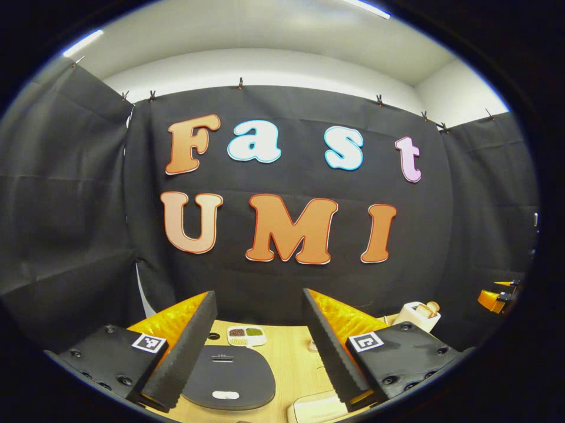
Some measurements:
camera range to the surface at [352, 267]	75.6cm
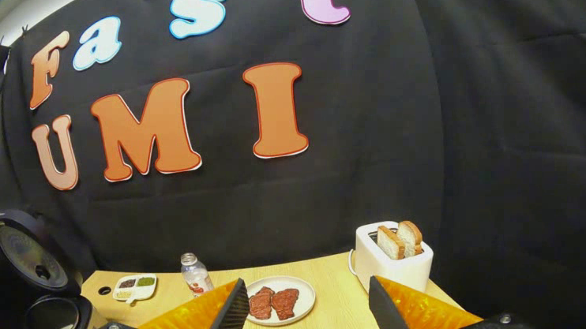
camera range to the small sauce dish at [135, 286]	59.2cm
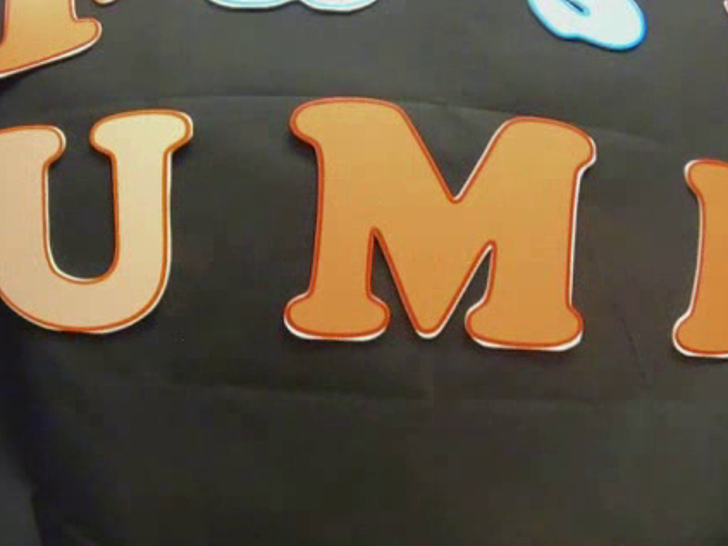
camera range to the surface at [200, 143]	61.0cm
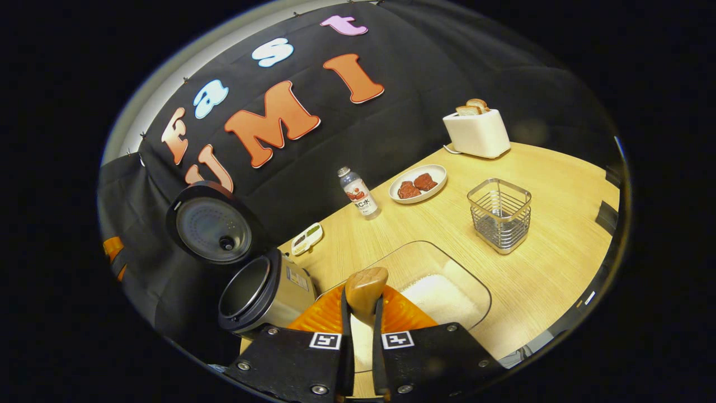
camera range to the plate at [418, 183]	52.5cm
